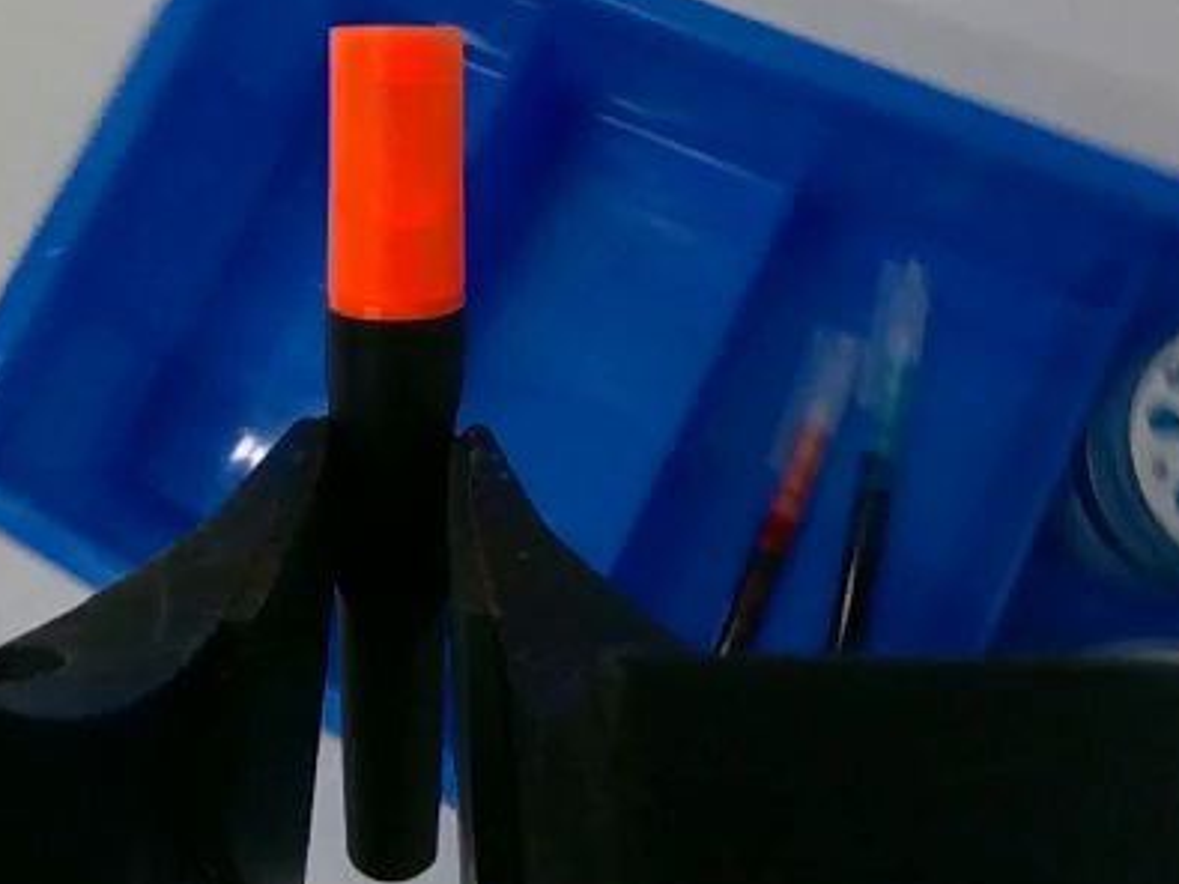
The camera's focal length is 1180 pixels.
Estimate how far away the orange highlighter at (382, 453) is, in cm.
12.8
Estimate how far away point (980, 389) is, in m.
0.332
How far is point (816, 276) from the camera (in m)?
0.347
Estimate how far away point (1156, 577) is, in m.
0.268
